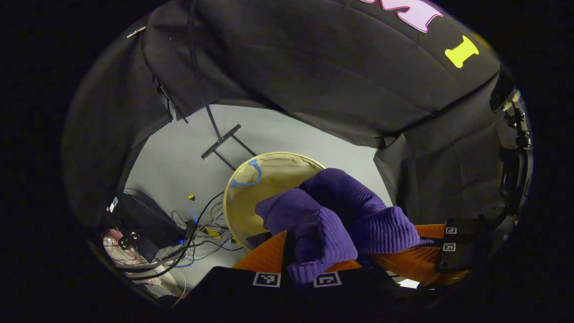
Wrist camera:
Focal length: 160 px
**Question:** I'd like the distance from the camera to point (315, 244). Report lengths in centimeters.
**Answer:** 7.9 centimeters

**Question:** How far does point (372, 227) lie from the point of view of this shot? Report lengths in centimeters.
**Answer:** 8.2 centimeters

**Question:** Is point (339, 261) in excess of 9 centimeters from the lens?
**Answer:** no

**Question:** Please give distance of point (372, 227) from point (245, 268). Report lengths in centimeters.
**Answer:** 8.0 centimeters

